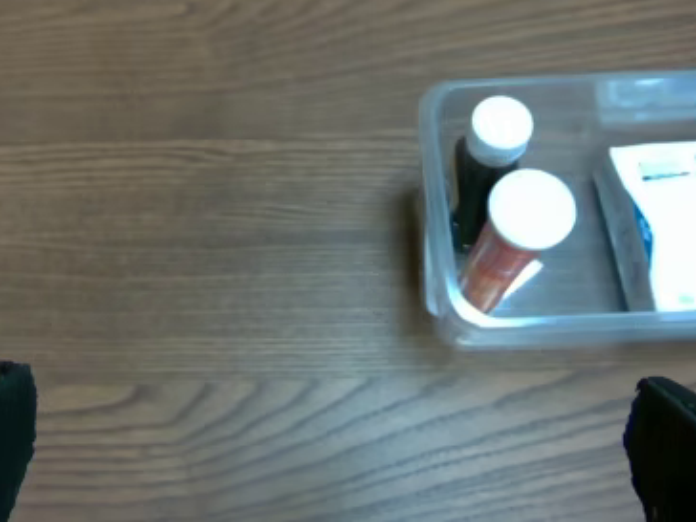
How far forward, along the gripper's axis, is the container at (605, 109) from the tips of the jaws?
Options: 26 cm | 12 cm | 18 cm | 8 cm
26 cm
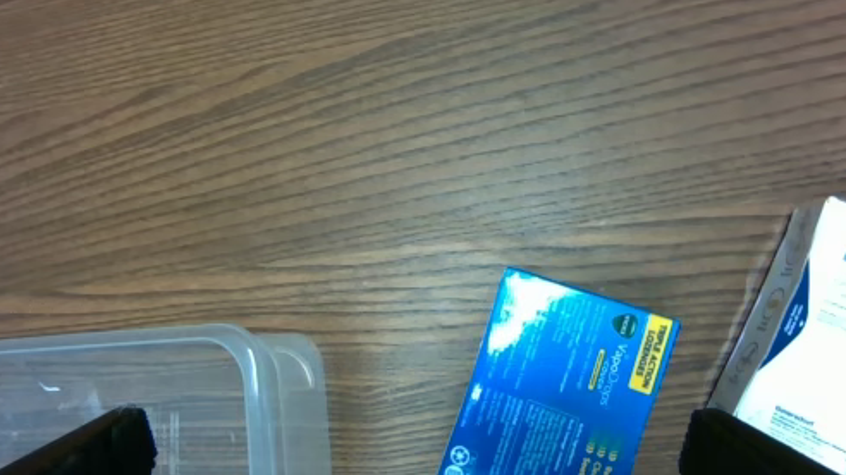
How far forward, along the gripper's axis, is the container at (226, 384) from the tips of the jaws?
Options: 28 cm | 43 cm | 18 cm | 12 cm
18 cm
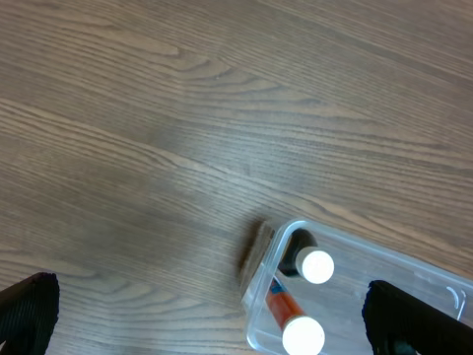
How far forward, along the gripper's axis, is the container at (330, 301) from the tips of the jaws?
Options: 11 cm | 46 cm | 95 cm | 22 cm
22 cm
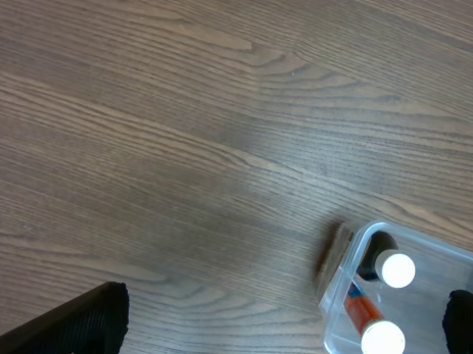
How far forward, along the gripper's axis, is the container at (453, 269) from the tips of the jaws?
Options: 6 cm | 3 cm | 25 cm | 12 cm
25 cm
